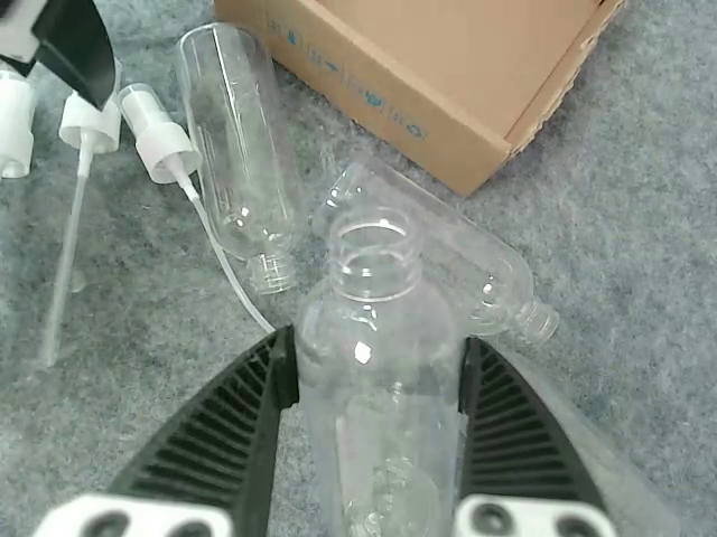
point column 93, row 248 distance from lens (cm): 22
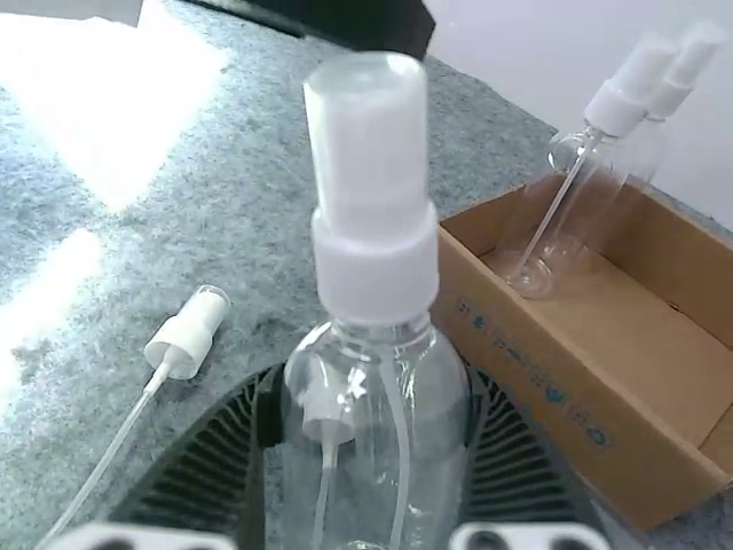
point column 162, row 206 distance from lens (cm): 30
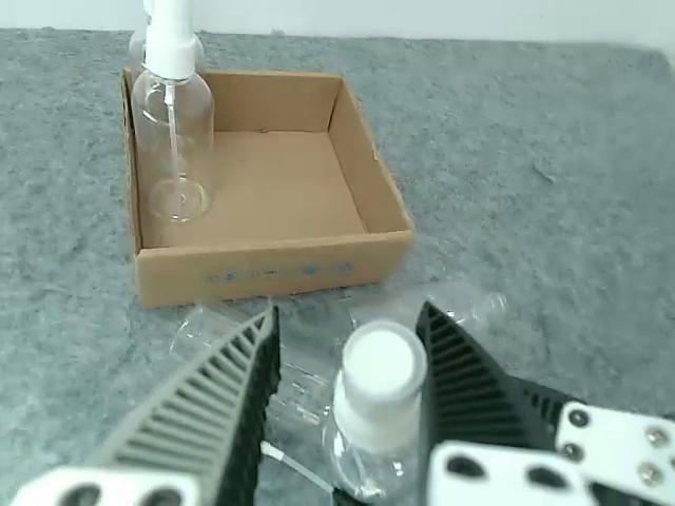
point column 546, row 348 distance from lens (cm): 38
